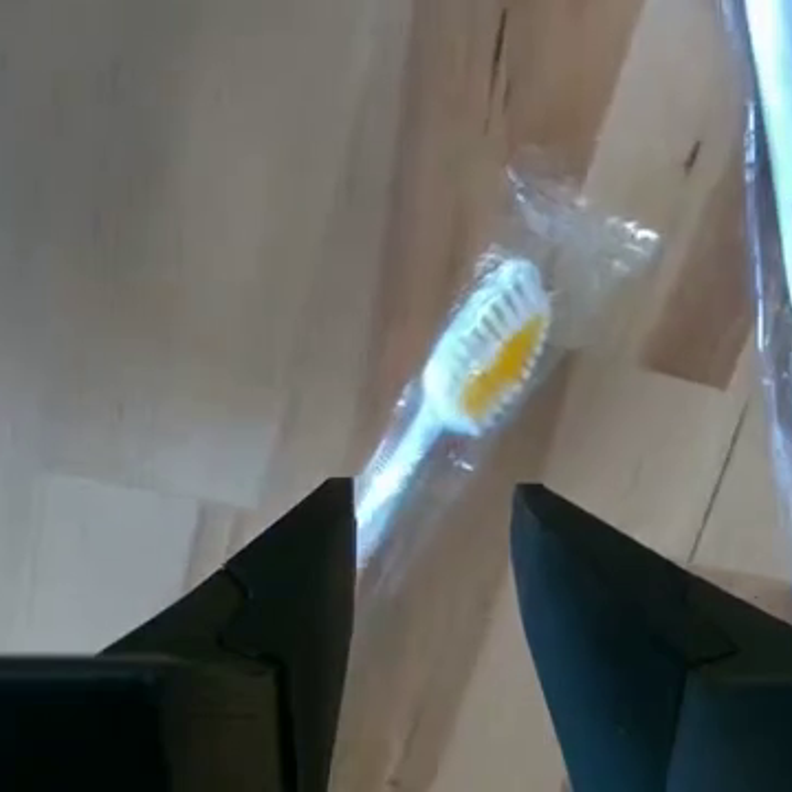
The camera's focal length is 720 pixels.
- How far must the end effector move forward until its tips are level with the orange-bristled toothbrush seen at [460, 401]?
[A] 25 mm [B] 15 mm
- A
